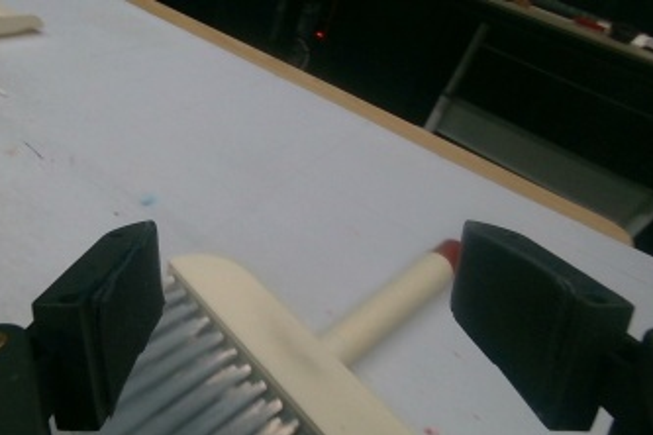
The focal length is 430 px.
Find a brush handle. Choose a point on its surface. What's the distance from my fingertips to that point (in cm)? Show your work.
Where the fingertips would meet: pixel (307, 267), depth ≈ 11.2 cm
Brush handle: pixel (353, 336), depth ≈ 22.7 cm
Ahead = object depth − fingertip depth = 22.7 − 11.2 = 11.5 cm
Right of the fingertips ≈ 3.4 cm
Down from the fingertips ≈ 4.5 cm
Straight-line distance = √(ahead² + right² + down²) = √(11.5² + 3.4² + 4.5²) = 12.8 cm
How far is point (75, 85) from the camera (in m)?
0.355
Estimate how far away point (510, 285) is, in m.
0.084
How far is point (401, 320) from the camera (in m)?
0.244
